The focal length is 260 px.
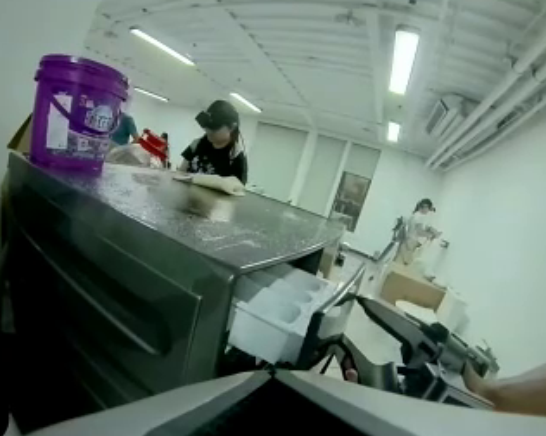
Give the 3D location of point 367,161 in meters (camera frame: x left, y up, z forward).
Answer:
(-1.705, 1.041, 4.613)

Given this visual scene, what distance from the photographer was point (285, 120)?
16.237 ft

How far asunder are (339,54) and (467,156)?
259.9cm

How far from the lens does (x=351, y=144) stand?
4701mm

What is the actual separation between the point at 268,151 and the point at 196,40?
7.499 ft

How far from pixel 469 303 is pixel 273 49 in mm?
3832

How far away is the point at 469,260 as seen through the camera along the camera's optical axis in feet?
8.27

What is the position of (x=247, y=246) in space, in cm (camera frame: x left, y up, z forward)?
(2.2, -2.5, 23.0)

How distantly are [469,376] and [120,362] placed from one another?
14.55 inches

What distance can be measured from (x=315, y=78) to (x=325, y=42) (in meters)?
1.09

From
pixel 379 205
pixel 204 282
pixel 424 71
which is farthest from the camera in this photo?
pixel 379 205

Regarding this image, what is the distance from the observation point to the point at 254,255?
211 mm

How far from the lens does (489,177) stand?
8.807 feet

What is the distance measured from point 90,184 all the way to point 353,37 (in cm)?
310.6

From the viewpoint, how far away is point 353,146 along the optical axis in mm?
4699

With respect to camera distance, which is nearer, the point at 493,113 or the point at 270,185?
the point at 493,113

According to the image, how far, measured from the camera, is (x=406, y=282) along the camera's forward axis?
260.0 cm

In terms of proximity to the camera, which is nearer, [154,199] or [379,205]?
[154,199]

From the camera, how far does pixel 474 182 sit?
3183 mm

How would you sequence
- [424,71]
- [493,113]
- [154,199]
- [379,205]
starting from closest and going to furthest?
[154,199] → [493,113] → [424,71] → [379,205]

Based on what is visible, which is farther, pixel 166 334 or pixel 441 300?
pixel 441 300

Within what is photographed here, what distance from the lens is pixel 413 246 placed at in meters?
3.32

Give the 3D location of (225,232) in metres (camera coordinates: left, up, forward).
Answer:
(0.047, -0.014, 0.257)
